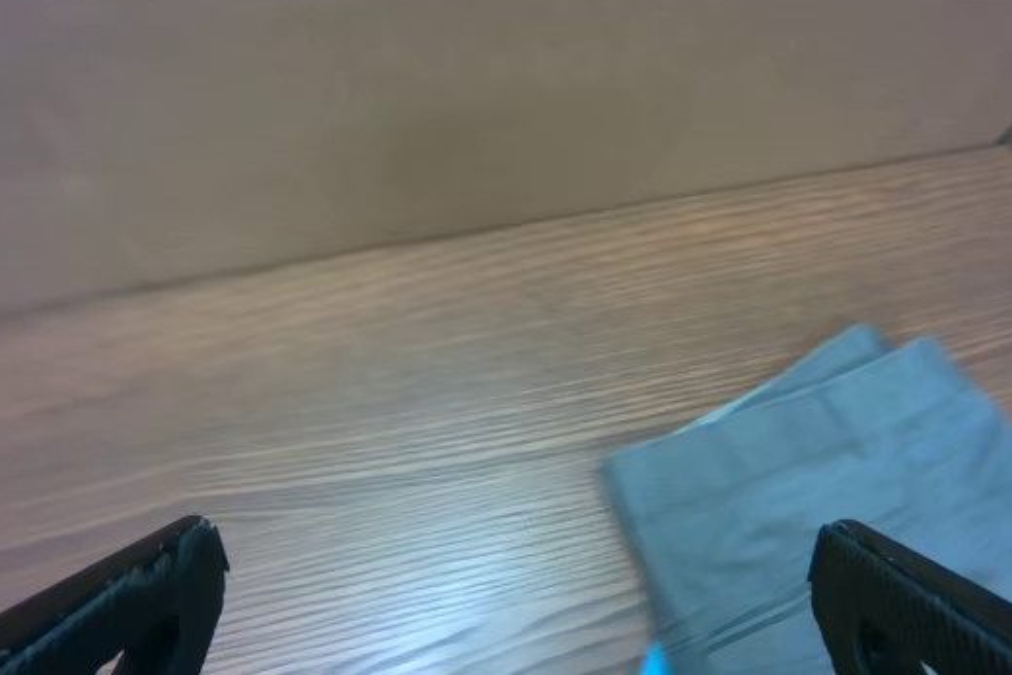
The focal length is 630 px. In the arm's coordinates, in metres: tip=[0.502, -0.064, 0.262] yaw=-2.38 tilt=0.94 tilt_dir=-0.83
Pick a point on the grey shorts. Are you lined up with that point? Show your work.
Grey shorts: at (868, 440)
Where the gripper would land, going straight down: (502, 639)
Gap right in the image ~ 0.208 m
Gap up in the image ~ 0.103 m
Image right, in the arm's axes = (cos(yaw), sin(yaw)) = (cos(-2.38), sin(-2.38)) = (-0.724, -0.690)
Image up, in the arm's axes = (-sin(yaw), cos(yaw)) = (0.690, -0.724)
Move = gap right * image right + gap up * image up = 0.208 * (-0.724, -0.690) + 0.103 * (0.690, -0.724) = (-0.080, -0.218) m
New position = tip + move = (0.502, -0.064) + (-0.080, -0.218) = (0.422, -0.282) m
Distance to move = sqrt((-0.080)**2 + (-0.218)**2) = 0.232 m
Lined up (within 0.02 m)? 0.232 >= 0.02, so no
